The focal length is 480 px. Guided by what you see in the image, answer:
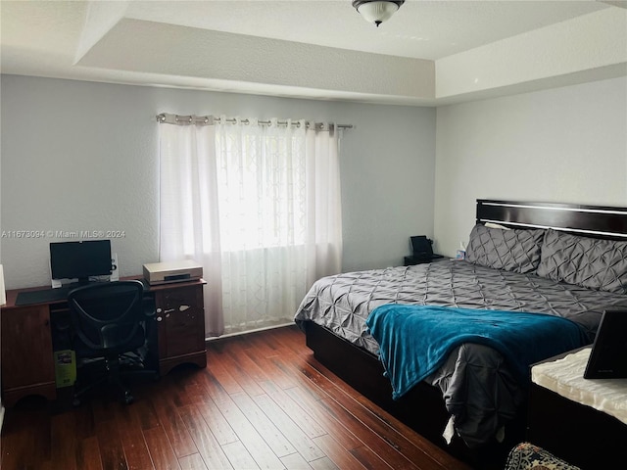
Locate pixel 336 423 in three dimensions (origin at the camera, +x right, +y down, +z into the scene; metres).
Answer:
(0.15, 1.19, 3.02)

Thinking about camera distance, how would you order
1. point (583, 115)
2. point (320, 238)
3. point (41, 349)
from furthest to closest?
1. point (320, 238)
2. point (583, 115)
3. point (41, 349)

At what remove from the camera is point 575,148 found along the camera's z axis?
4090 millimetres

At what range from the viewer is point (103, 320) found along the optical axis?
3258 mm

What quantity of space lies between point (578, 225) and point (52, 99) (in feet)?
14.4

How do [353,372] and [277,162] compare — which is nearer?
[353,372]

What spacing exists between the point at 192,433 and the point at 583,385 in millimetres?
2182

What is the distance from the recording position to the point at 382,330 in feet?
10.1

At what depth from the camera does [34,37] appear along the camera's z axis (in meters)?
2.70

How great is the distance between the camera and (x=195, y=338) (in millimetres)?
3832

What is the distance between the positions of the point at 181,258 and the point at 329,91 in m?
1.97

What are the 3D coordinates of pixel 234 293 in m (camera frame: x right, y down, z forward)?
(-0.75, 0.55, 4.54)

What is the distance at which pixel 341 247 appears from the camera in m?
5.03

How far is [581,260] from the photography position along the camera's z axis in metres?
3.77

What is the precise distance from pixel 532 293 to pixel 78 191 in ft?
11.8

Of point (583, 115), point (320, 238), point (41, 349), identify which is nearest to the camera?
point (41, 349)

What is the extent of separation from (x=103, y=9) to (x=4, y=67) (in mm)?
1043

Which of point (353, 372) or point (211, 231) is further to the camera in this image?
point (211, 231)

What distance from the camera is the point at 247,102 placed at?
443 centimetres

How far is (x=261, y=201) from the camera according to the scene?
4523mm

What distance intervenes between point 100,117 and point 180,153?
0.68 meters

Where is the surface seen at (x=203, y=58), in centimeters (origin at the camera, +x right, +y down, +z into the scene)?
(-82, -132, 357)
